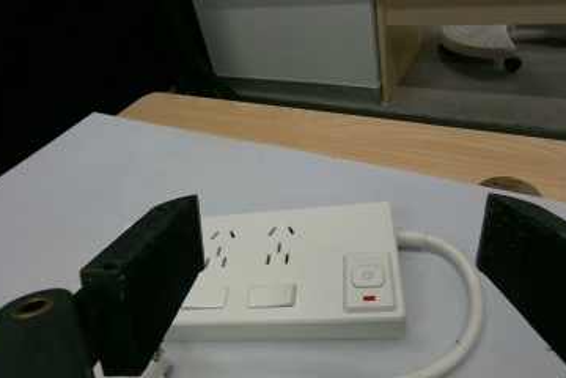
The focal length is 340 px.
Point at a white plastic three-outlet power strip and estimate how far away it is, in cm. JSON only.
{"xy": [297, 279], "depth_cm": 21.0}
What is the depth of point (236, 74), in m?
1.675
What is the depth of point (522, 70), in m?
1.431
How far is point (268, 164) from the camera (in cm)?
33.8
